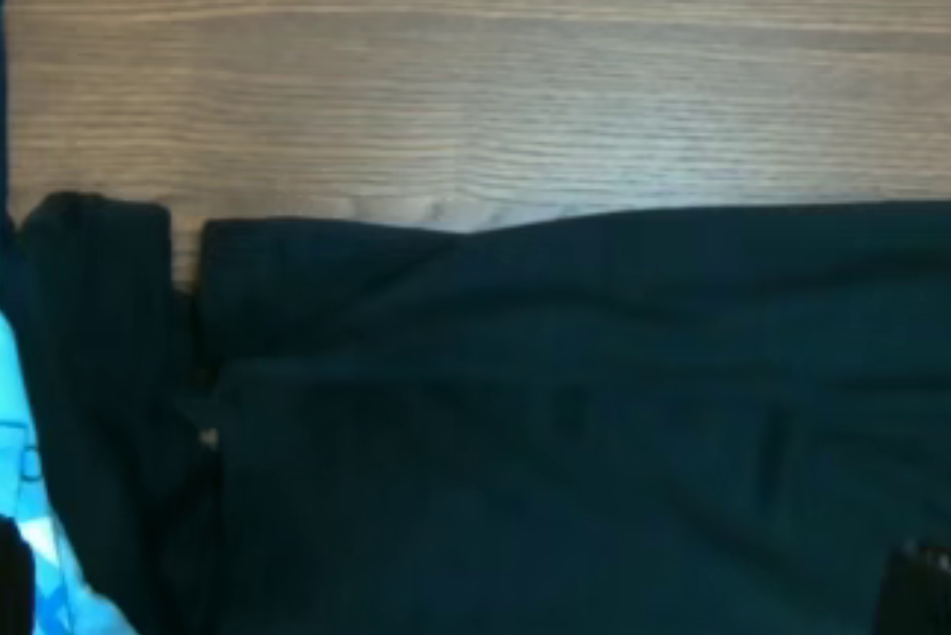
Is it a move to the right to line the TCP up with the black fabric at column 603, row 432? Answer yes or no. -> Yes
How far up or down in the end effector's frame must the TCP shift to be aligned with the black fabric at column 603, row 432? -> 203 mm down
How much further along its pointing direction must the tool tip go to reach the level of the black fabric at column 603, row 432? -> 282 mm
